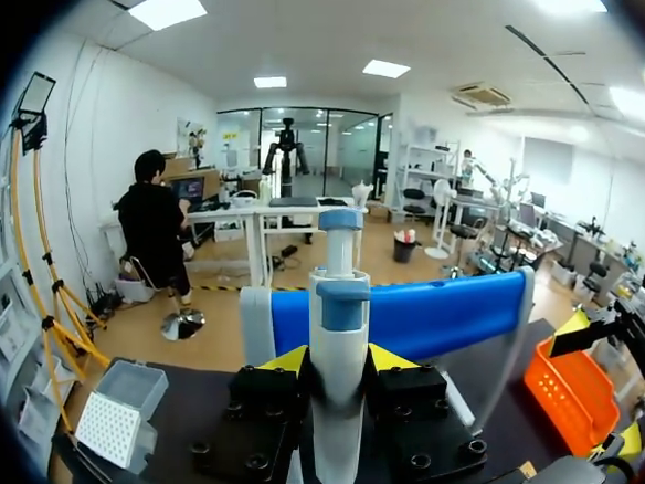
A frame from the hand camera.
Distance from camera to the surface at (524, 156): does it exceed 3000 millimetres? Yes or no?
yes
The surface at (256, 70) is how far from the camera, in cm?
It's roughly 301.7 centimetres from the lens.
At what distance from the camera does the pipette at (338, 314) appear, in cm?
Depth: 8.0 centimetres.
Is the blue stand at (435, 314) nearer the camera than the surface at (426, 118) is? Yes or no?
yes
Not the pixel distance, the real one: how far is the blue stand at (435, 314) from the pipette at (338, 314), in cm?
~12.9 centimetres
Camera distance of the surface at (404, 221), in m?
The camera is 4.139 metres from the surface at (404, 221).
